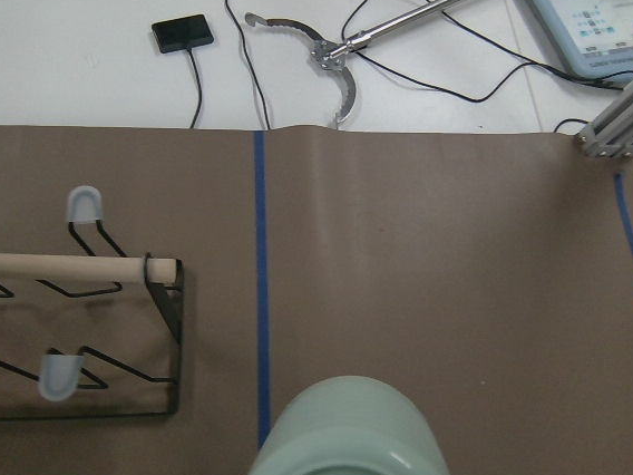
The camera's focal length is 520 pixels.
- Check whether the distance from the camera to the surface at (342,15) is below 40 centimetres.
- no
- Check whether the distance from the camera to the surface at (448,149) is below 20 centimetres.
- no
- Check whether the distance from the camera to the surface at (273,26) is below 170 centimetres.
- yes
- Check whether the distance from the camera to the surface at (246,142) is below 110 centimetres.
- yes
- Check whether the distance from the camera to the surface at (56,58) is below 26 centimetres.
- no
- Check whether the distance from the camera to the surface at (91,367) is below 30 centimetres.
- no
